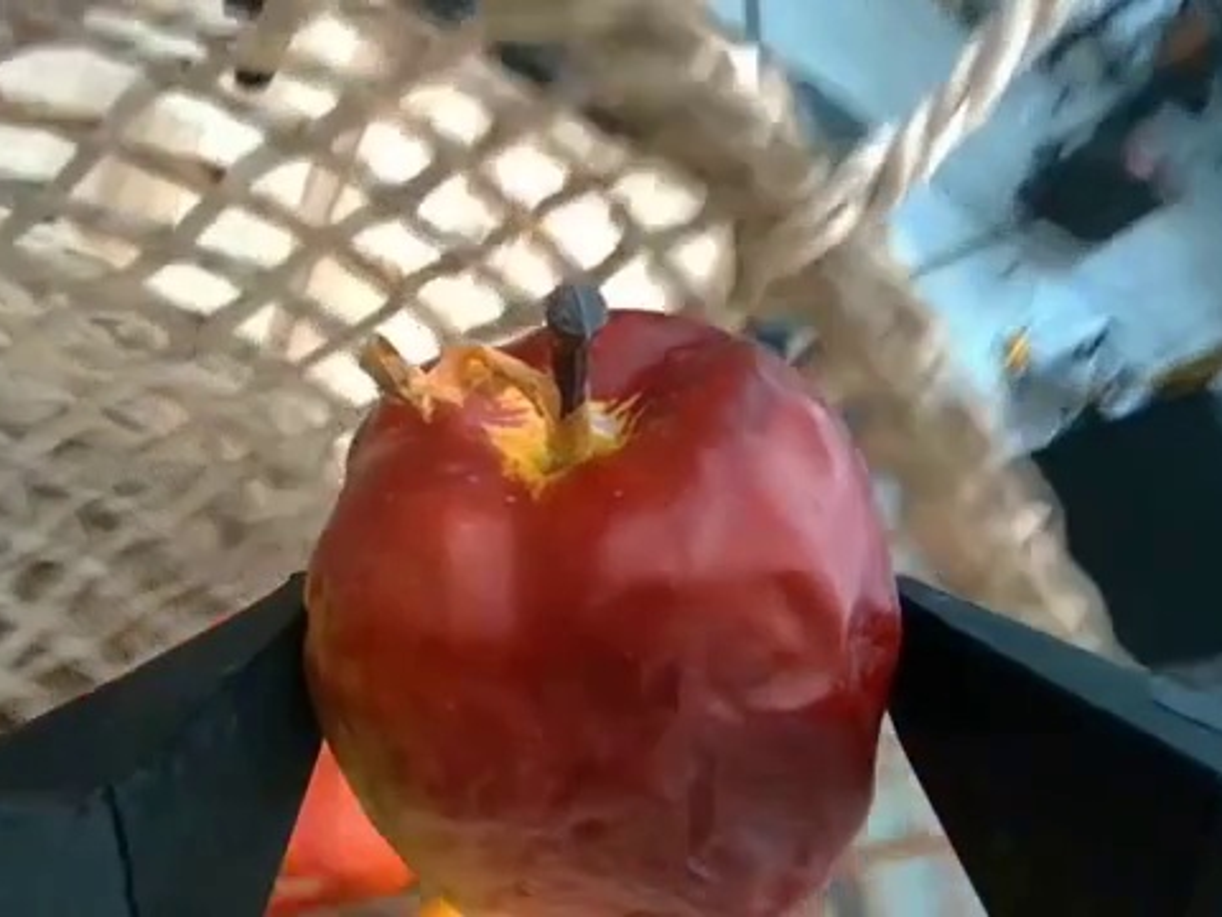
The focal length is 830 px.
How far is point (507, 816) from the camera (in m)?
0.083
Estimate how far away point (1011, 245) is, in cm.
275.0
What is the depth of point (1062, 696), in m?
0.072
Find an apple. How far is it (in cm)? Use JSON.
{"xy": [602, 612], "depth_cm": 7.5}
